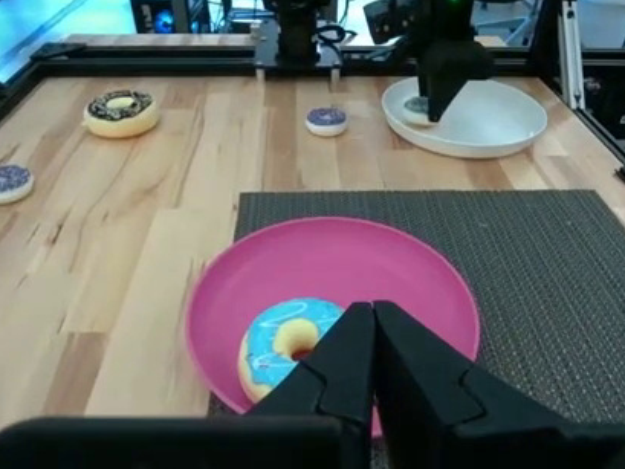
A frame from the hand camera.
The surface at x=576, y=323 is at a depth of 358 millimeters.
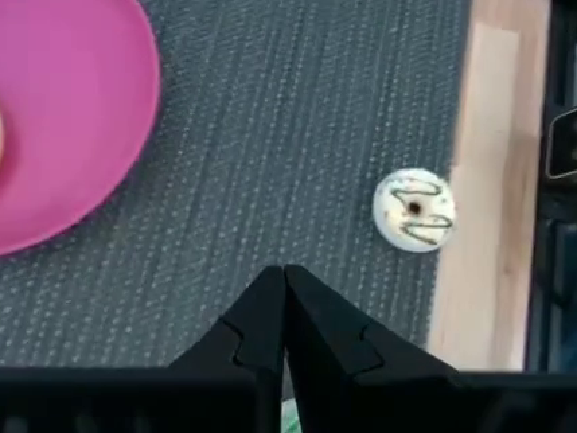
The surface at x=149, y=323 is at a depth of 235 millimeters.
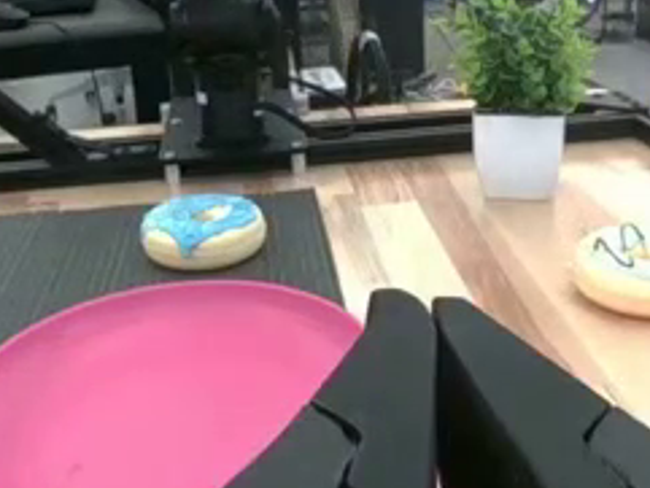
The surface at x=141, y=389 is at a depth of 440 millimeters.
